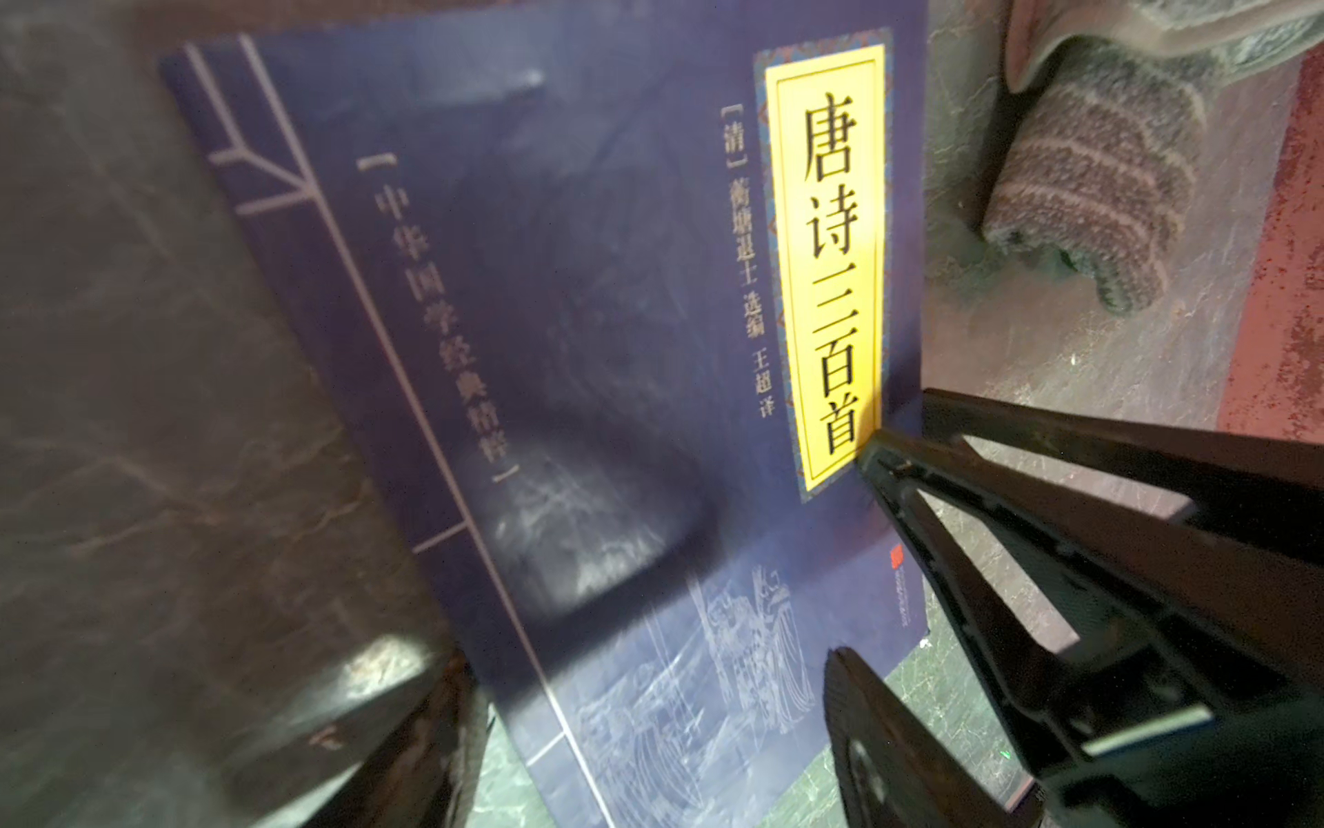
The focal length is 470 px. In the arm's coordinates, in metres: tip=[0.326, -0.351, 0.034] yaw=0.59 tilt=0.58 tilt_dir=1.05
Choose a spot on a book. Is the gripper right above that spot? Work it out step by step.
Book: at (581, 217)
Spot straight below the gripper: (631, 639)
Gap right in the picture ≈ -0.010 m
Gap up in the picture ≈ 0.082 m
Picture right, in the arm's axes = (cos(yaw), sin(yaw)) = (cos(0.59), sin(0.59)) = (0.831, 0.556)
Picture up, in the arm's axes = (-sin(yaw), cos(yaw)) = (-0.556, 0.831)
Move = gap right · picture right + gap up · picture up = -0.010 · (0.831, 0.556) + 0.082 · (-0.556, 0.831) = (-0.054, 0.063) m
New position = tip + move = (0.326, -0.351) + (-0.054, 0.063) = (0.272, -0.288) m
Length of the move = √((-0.054)² + 0.063²) = 0.083 m
Lined up (within 0.02 m)? 0.083 ≥ 0.02, so no
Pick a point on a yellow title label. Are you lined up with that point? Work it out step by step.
Yellow title label: at (825, 93)
Spot straight below the gripper: (631, 639)
Gap right in the picture ≈ 0.042 m
Gap up in the picture ≈ 0.108 m
Picture right, in the arm's axes = (cos(yaw), sin(yaw)) = (cos(0.59), sin(0.59)) = (0.831, 0.556)
Picture up, in the arm's axes = (-sin(yaw), cos(yaw)) = (-0.556, 0.831)
Move = gap right · picture right + gap up · picture up = 0.042 · (0.831, 0.556) + 0.108 · (-0.556, 0.831) = (-0.025, 0.113) m
New position = tip + move = (0.326, -0.351) + (-0.025, 0.113) = (0.301, -0.238) m
Length of the move = √((-0.025)² + 0.113²) = 0.116 m
Lined up (within 0.02 m)? 0.116 ≥ 0.02, so no
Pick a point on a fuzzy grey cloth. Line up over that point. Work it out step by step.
Fuzzy grey cloth: at (1096, 179)
Spot straight below the gripper: (631, 639)
Gap right in the picture ≈ 0.142 m
Gap up in the picture ≈ 0.100 m
Picture right, in the arm's axes = (cos(yaw), sin(yaw)) = (cos(0.59), sin(0.59)) = (0.831, 0.556)
Picture up, in the arm's axes = (-sin(yaw), cos(yaw)) = (-0.556, 0.831)
Move = gap right · picture right + gap up · picture up = 0.142 · (0.831, 0.556) + 0.100 · (-0.556, 0.831) = (0.062, 0.162) m
New position = tip + move = (0.326, -0.351) + (0.062, 0.162) = (0.388, -0.189) m
Length of the move = √(0.062² + 0.162²) = 0.173 m
Already lined up (within 0.02 m)? 0.173 ≥ 0.02, so no
